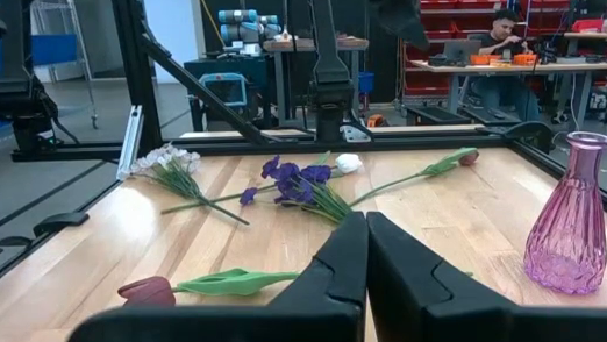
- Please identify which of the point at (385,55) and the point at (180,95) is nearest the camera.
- the point at (385,55)
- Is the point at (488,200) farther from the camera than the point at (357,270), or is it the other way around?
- the point at (488,200)
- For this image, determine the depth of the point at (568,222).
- 12.9 inches
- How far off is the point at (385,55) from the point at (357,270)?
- 191.2 inches
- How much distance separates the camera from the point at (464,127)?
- 32.6 inches
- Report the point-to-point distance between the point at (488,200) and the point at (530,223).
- 2.9 inches
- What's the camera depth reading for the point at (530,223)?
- 18.2 inches
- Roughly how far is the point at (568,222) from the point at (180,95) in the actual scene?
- 223.3 inches
